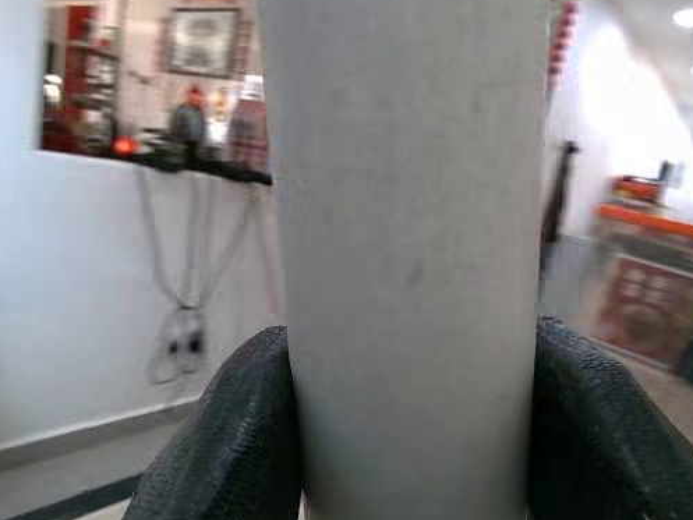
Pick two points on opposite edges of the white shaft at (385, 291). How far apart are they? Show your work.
Actual size ~ 3.2 cm
Endpoints: (287, 291), (536, 291)
Apparent size = 536 - 287 = 249 px
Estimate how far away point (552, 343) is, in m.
0.080
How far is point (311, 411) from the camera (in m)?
0.077
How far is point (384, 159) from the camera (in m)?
0.064
